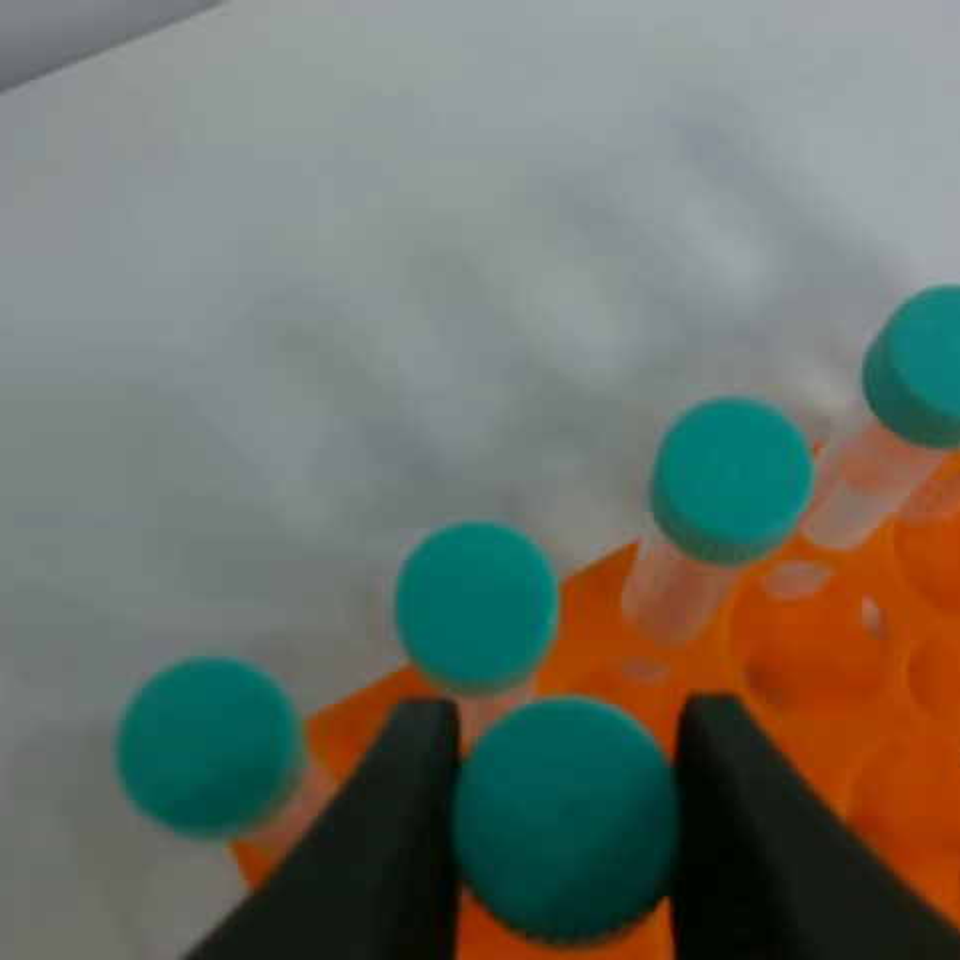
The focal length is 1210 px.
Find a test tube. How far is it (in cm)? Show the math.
Position in the image: (567, 823)
Endpoints: (453, 821), (679, 821)
Size in the image = 679 - 453 = 226 px
Real size ≈ 2.0 cm
Distance from the camera = focal length × real size / size in the image = 1210 × 2.0 / 226 = 10.7 cm
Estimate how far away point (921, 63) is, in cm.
31.0
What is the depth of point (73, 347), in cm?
27.2
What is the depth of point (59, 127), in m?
0.294
